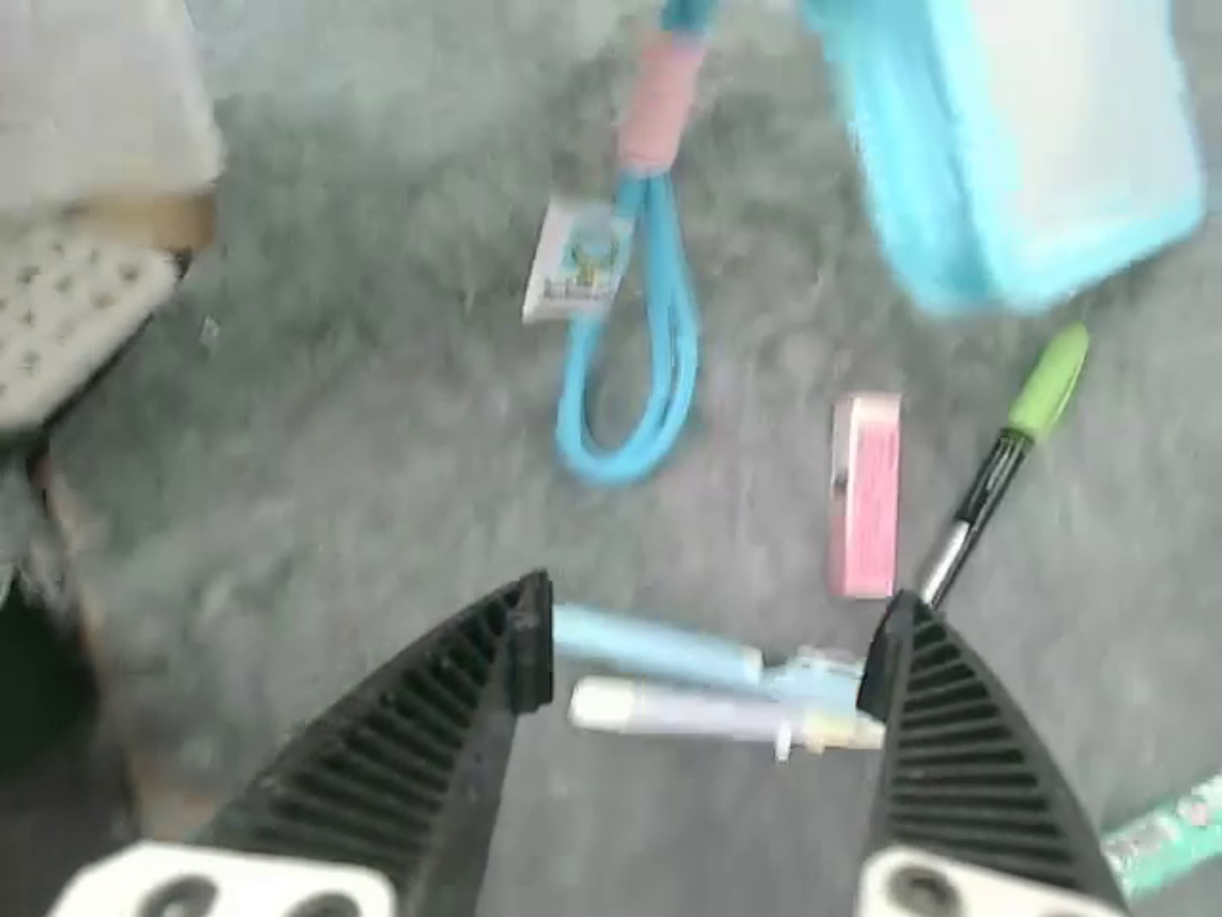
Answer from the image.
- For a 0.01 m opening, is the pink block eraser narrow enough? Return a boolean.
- False
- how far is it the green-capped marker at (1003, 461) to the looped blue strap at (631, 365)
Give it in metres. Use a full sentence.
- The looped blue strap lies at a distance from the green-capped marker of about 0.129 m.
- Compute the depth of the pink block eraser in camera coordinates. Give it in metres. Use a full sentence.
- The camera is separated from the pink block eraser by 0.263 m.
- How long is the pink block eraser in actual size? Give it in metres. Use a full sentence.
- Lengthwise, the pink block eraser comes in at around 0.063 m.
